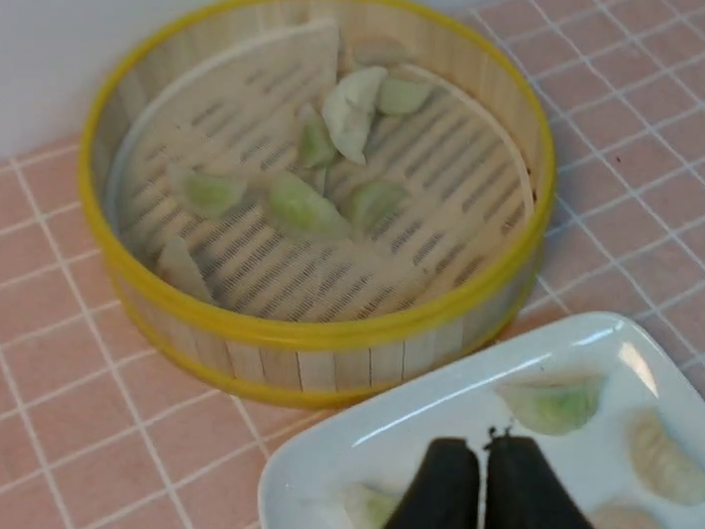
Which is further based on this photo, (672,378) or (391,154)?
(391,154)

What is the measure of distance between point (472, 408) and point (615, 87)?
298mm

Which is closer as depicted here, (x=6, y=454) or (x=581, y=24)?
(x=6, y=454)

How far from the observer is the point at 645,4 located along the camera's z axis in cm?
69.2

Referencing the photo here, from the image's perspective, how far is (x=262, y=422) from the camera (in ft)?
1.537

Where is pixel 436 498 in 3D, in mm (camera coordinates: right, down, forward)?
(9, 25, 95)

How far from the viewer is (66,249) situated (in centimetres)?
53.3

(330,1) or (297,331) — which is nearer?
(297,331)

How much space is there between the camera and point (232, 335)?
16.86 inches

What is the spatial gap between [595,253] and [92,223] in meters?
0.287

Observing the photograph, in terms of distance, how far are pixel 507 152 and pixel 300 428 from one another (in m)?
0.202

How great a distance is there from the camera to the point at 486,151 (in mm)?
531

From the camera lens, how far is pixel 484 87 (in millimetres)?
547

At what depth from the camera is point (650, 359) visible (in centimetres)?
47.2

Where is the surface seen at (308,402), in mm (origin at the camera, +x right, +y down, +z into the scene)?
(-22, 71, 465)

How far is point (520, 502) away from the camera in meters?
0.094

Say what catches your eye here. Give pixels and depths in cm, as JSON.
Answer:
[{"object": "plate", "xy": [421, 408], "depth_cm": 45.6}]

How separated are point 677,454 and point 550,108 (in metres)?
0.276
